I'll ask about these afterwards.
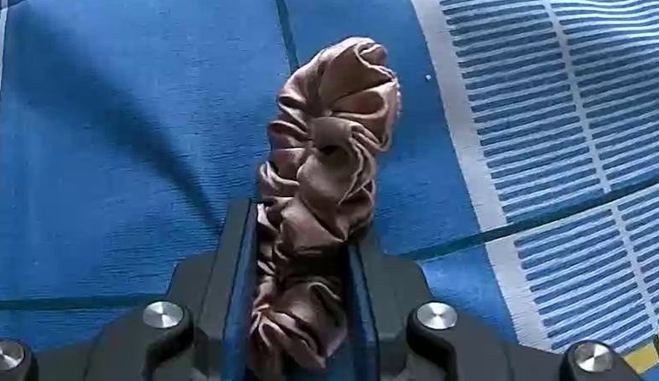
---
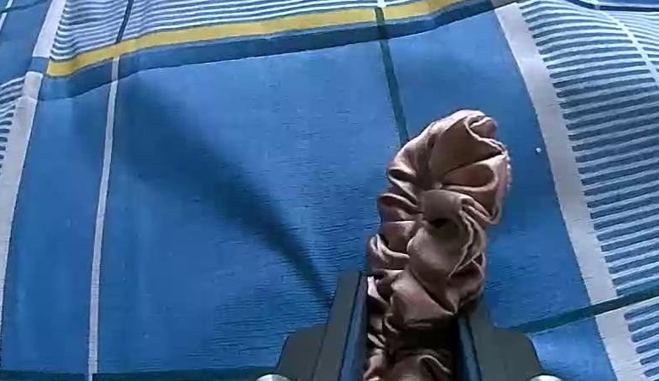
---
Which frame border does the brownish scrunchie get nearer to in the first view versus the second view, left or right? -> Left
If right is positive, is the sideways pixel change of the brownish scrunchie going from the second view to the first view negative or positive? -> Negative
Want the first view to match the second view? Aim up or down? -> Up
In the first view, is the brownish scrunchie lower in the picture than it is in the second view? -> No
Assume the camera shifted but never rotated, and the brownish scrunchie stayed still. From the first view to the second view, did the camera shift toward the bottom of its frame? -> No
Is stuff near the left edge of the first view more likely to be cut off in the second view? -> No
